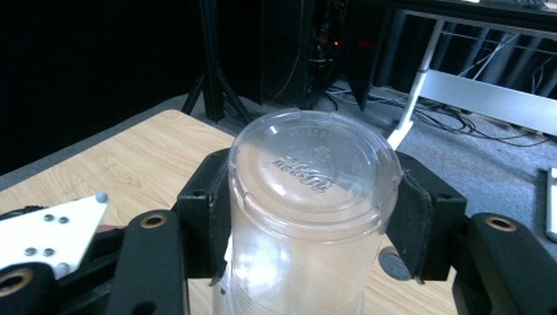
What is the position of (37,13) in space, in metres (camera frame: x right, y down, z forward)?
(-0.813, -0.485, 0.961)

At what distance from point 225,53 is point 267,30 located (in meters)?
0.286

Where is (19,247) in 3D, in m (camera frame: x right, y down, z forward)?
(-0.130, 0.046, 0.143)

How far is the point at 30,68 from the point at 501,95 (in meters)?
1.932

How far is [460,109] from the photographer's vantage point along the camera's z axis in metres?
1.894

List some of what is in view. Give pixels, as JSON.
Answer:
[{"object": "single clear cup", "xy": [311, 177]}]

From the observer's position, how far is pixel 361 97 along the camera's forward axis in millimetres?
1637

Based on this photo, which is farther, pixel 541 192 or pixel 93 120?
pixel 541 192

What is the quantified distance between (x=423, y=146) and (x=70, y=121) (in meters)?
1.735

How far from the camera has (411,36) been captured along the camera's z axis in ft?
6.170

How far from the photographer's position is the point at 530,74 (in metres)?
1.550

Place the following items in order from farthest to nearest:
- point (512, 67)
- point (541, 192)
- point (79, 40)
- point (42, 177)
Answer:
point (512, 67)
point (541, 192)
point (79, 40)
point (42, 177)

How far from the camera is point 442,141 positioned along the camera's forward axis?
64.67 inches

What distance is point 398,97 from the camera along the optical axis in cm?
201.4

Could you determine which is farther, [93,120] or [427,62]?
[427,62]

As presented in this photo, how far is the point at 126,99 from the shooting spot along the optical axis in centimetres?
134.5

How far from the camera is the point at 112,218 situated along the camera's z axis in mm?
413

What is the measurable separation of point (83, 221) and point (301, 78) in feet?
5.025
